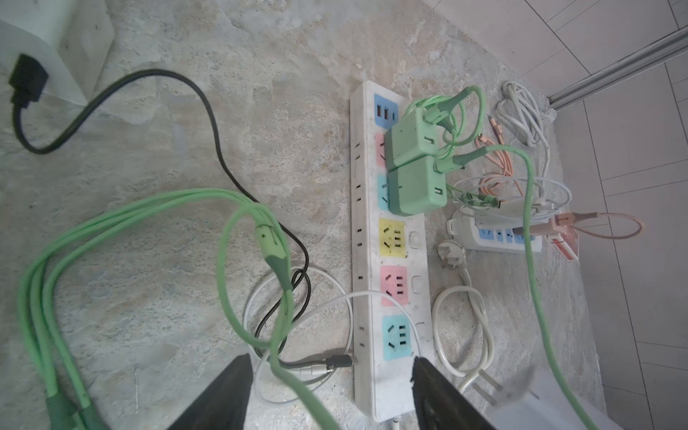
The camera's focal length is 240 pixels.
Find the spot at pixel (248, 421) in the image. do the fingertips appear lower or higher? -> higher
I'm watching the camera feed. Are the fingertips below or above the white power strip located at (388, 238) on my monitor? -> below
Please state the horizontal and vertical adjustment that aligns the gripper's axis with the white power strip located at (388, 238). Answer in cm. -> right: 5.6 cm, then down: 2.5 cm
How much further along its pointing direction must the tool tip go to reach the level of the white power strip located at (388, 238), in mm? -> about 143 mm
